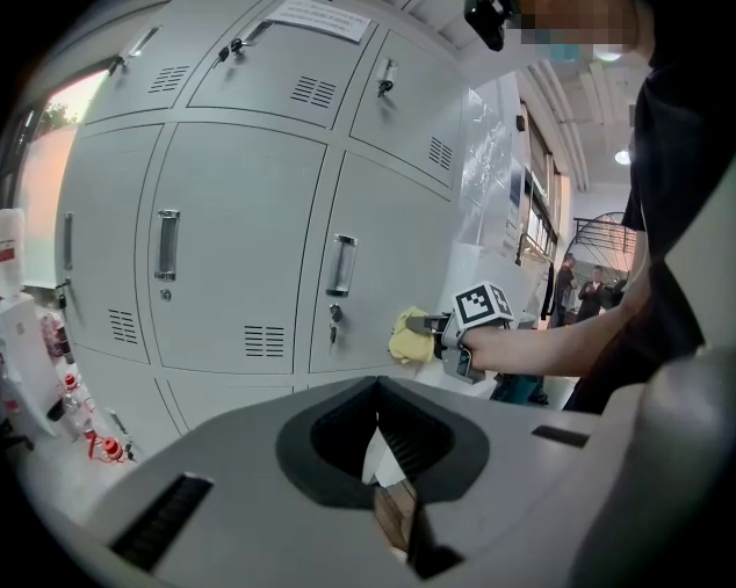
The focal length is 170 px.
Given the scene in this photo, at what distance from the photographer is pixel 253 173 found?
0.671ft

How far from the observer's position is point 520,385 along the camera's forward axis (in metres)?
1.022

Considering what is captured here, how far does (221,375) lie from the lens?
10.02 inches

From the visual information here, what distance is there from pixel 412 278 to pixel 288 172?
1.010 feet

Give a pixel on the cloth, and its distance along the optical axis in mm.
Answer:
(406, 336), 364 mm

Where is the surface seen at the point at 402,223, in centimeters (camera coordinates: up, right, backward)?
(14.1, 6.7, -32.9)

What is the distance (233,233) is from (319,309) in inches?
7.28

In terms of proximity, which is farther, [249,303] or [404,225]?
[404,225]

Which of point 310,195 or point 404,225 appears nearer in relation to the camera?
point 310,195

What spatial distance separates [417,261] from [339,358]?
26.5 centimetres

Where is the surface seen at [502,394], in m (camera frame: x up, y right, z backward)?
(-0.869, 1.141, -1.152)

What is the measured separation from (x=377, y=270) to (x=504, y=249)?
1.509m

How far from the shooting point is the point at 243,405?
0.935 feet

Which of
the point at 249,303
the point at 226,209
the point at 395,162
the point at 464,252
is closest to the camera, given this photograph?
the point at 226,209

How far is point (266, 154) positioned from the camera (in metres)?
0.203

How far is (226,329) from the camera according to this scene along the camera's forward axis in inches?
9.64

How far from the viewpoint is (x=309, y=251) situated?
0.273 meters

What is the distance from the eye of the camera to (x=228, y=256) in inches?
8.74
